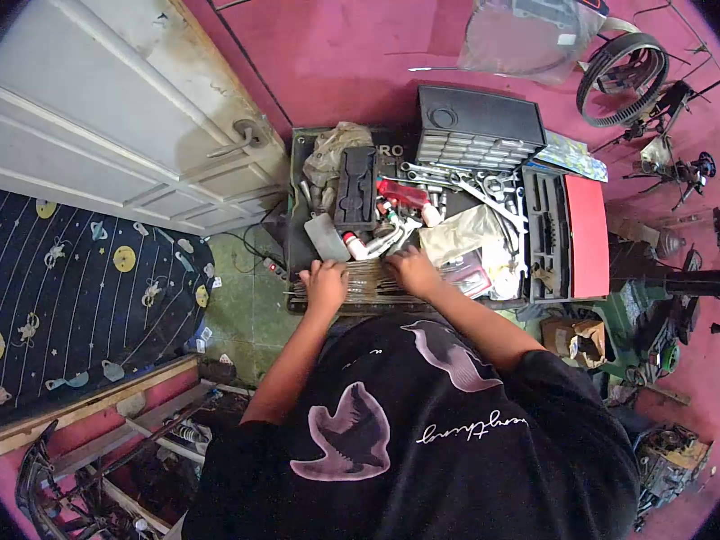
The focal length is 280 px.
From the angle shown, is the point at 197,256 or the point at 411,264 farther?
the point at 197,256

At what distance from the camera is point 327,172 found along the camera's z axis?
68.1 cm

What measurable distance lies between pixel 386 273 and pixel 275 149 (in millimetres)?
465

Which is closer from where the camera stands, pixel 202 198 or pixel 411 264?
pixel 411 264

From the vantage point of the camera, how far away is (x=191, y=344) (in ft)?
4.980

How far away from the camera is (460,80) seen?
505mm

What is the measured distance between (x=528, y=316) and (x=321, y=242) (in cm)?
130.7

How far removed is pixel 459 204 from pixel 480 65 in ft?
1.276

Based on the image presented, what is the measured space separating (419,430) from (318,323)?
1.028 feet

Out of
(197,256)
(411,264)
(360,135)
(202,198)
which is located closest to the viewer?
(411,264)

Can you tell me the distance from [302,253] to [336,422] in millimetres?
493

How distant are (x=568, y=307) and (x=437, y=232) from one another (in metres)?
1.326

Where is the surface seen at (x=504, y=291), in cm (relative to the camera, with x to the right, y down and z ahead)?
(38.7, 5.8, 67.3)

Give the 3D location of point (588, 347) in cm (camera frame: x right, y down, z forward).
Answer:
(125.5, 42.1, 109.3)

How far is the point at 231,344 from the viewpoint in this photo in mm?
1506

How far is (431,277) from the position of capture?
544 mm

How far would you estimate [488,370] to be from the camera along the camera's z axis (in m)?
0.359

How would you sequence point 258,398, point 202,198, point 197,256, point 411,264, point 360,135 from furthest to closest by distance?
point 197,256 > point 202,198 > point 360,135 > point 411,264 > point 258,398

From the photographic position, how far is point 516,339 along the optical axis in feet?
1.306

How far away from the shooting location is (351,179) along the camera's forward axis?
639 millimetres

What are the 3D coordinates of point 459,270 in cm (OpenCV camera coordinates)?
(25.7, 0.0, 69.1)

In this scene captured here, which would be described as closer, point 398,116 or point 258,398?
point 258,398

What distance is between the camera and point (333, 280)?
22.69 inches
